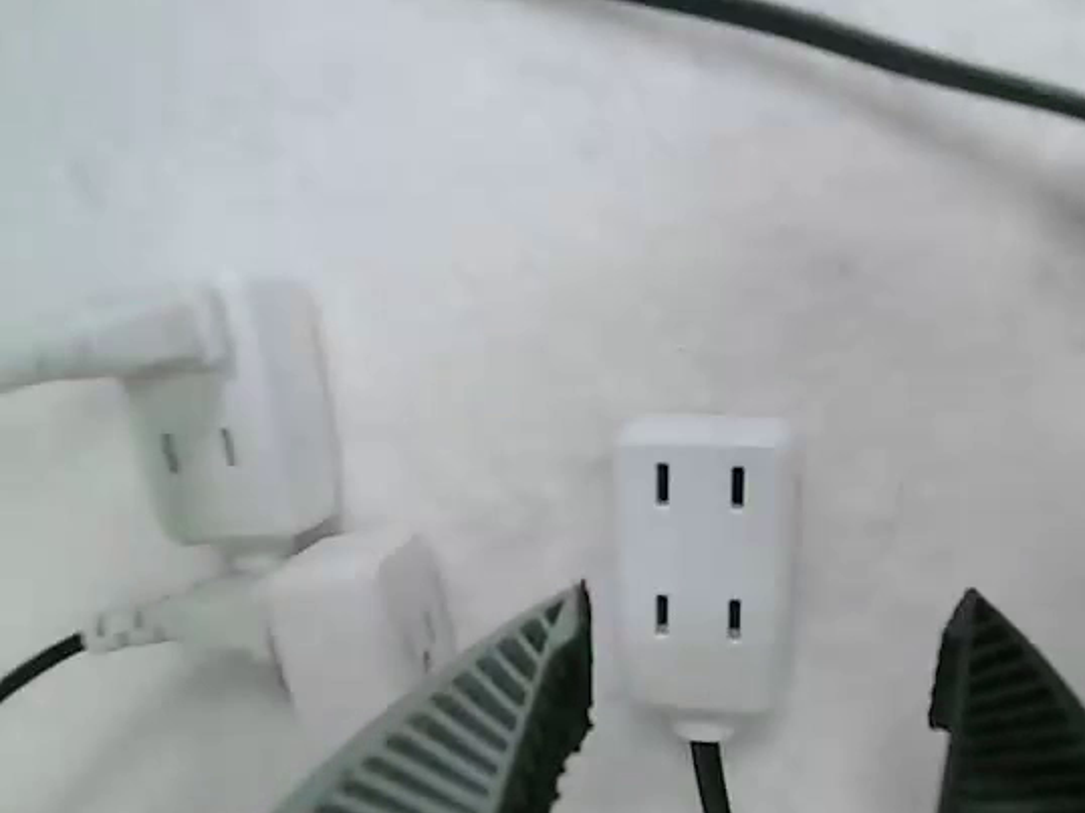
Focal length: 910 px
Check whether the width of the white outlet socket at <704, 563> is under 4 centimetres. Yes
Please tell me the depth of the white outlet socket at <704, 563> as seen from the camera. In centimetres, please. ~13.9 centimetres
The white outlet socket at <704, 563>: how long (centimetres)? ~5.4 centimetres
